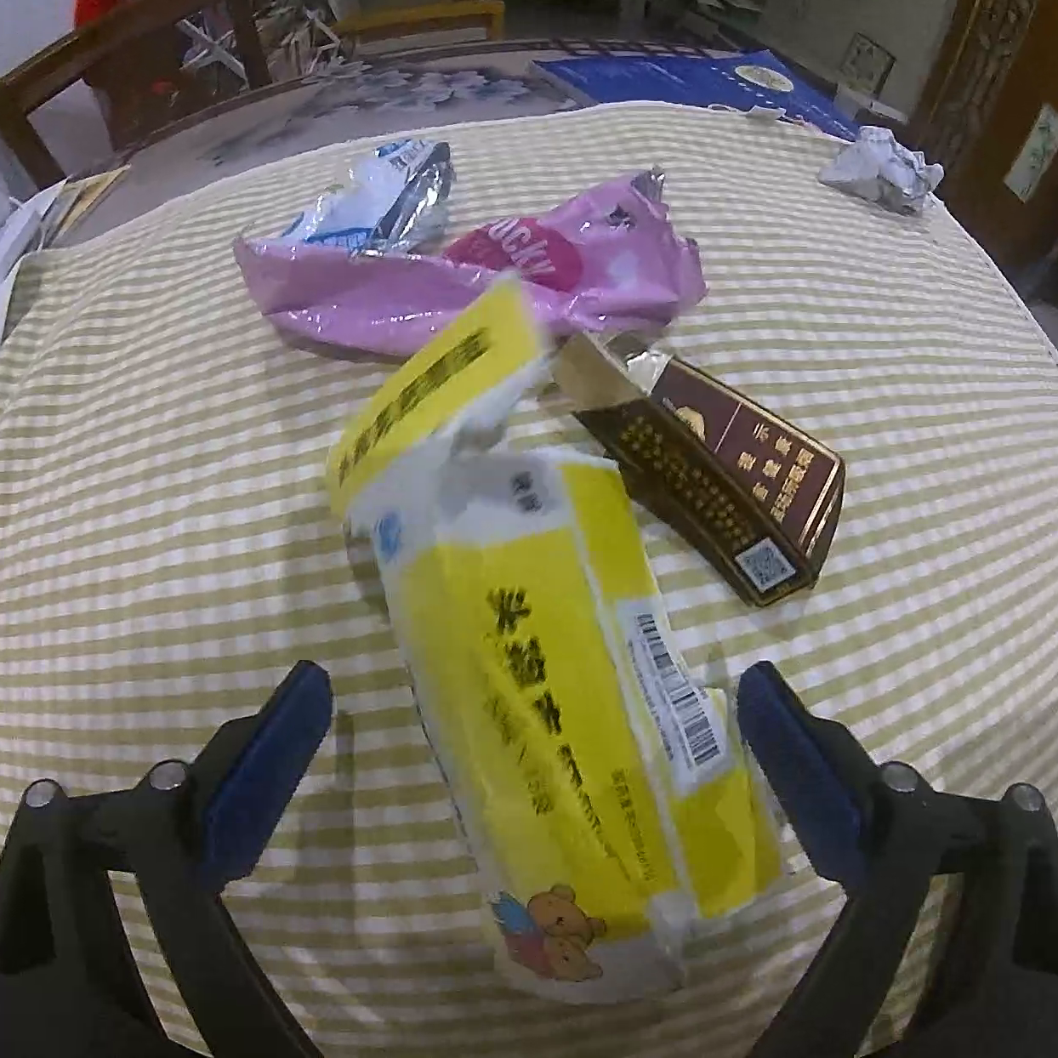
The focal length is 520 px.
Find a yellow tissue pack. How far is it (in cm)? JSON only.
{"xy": [612, 821], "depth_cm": 8.5}
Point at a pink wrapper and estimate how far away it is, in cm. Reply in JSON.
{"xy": [603, 261], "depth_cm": 14.5}
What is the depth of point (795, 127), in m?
0.243
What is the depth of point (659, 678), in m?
0.100
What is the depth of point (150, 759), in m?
0.113
